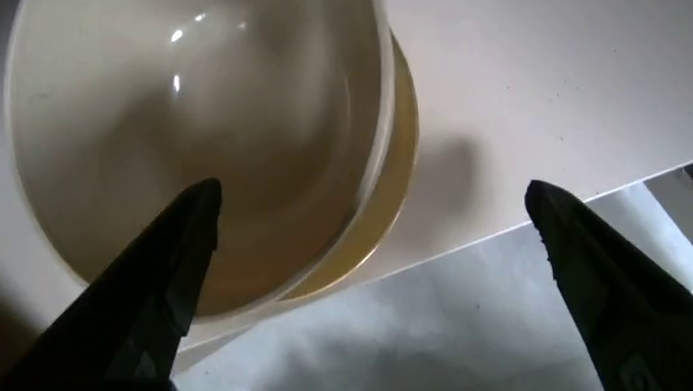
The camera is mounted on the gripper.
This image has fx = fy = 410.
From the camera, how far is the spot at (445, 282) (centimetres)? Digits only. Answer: 56.0
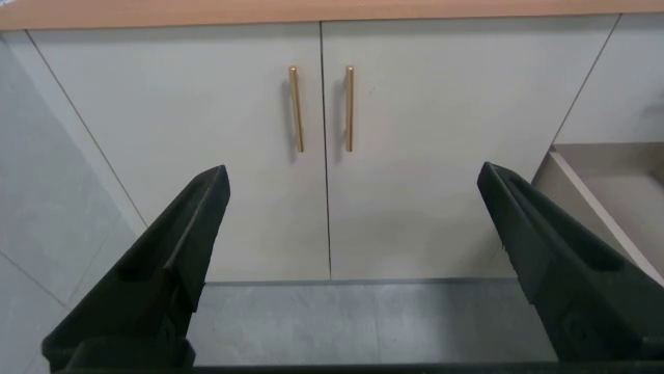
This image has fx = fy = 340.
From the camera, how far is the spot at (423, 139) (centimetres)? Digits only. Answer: 57.8
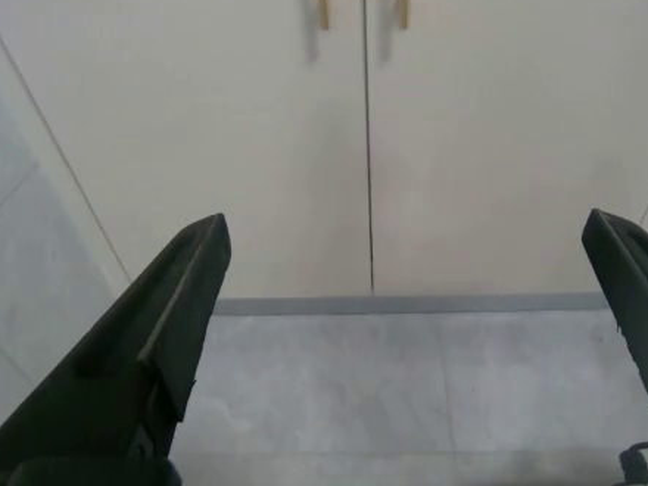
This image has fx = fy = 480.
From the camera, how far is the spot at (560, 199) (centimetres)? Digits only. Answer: 64.4
